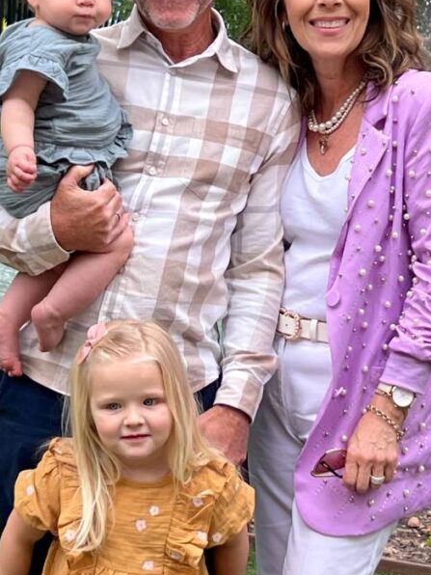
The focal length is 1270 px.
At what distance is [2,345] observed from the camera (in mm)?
2702

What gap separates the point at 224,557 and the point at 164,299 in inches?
21.3

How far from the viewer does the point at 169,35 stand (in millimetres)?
2704

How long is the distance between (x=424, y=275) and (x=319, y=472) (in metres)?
0.47

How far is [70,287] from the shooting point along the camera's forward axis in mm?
2602

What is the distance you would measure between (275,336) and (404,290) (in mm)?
315

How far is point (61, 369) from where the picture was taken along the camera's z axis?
8.80ft

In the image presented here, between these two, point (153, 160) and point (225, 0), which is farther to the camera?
point (225, 0)

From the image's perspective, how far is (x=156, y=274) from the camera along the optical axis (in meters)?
2.63

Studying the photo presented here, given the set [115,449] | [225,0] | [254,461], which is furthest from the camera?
[225,0]

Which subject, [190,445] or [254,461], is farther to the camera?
[254,461]

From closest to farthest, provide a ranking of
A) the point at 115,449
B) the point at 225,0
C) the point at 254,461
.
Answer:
the point at 115,449, the point at 254,461, the point at 225,0

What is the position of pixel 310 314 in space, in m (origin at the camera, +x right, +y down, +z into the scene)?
(0.20, 0.06, 2.71)

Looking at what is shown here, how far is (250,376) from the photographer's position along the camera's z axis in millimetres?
2652

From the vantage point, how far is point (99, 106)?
8.54 ft

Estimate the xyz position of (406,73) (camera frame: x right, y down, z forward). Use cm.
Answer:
(40, -45, 265)

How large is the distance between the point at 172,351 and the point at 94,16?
0.77 meters

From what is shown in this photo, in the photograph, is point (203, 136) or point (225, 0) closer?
point (203, 136)

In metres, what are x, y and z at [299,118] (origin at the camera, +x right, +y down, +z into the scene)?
(0.19, -0.37, 2.79)

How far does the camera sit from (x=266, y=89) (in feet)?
9.05

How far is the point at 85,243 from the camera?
8.41 feet

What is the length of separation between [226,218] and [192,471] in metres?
0.55

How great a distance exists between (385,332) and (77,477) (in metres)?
0.69
